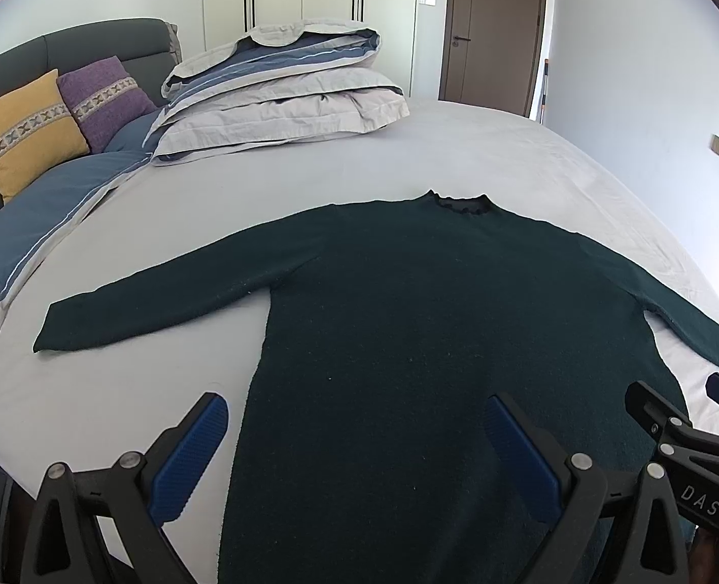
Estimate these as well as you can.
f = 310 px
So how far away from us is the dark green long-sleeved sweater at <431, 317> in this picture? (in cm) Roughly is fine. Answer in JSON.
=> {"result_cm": 30}
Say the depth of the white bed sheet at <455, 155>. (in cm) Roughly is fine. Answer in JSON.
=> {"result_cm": 67}
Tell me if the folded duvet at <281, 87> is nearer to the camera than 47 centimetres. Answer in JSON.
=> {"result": false}
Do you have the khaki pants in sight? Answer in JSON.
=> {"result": false}
